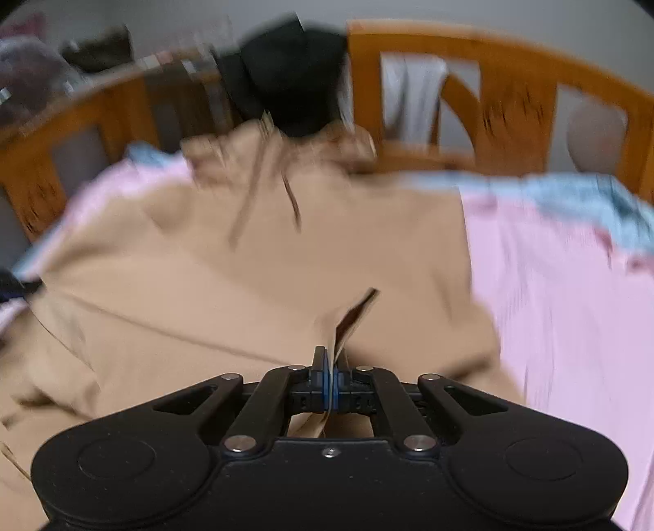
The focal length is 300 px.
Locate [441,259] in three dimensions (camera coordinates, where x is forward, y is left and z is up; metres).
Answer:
(0.276, -0.105, 0.019)

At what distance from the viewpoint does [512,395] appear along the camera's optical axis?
17.1 cm

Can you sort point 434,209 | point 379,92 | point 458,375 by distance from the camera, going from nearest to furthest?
point 458,375, point 434,209, point 379,92

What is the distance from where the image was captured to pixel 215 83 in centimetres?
76.4

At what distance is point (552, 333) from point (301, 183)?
1.076ft

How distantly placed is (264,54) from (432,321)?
0.75m

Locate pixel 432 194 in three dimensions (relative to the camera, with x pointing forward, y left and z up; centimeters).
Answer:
(33.5, -11.9, 10.0)

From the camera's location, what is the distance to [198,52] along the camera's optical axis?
58.3 cm

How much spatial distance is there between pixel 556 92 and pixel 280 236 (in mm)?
435

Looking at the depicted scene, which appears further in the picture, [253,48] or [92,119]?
[253,48]

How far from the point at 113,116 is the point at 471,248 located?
2.432 feet

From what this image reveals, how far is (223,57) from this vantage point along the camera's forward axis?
0.69 meters

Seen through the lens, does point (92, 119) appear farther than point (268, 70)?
No

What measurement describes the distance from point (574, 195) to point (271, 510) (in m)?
0.50

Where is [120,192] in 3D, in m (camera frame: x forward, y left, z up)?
(0.432, 0.373, 0.156)

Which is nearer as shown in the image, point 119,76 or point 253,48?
point 119,76

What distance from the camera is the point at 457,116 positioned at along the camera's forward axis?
70.4 cm

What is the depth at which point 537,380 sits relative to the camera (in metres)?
0.19

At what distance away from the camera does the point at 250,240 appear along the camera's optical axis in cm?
32.8

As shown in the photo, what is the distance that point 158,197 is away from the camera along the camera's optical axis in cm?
36.8

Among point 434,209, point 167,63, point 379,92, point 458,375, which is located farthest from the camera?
point 167,63

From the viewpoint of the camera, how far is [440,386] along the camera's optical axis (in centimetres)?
8.2

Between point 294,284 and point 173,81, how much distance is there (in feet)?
2.45
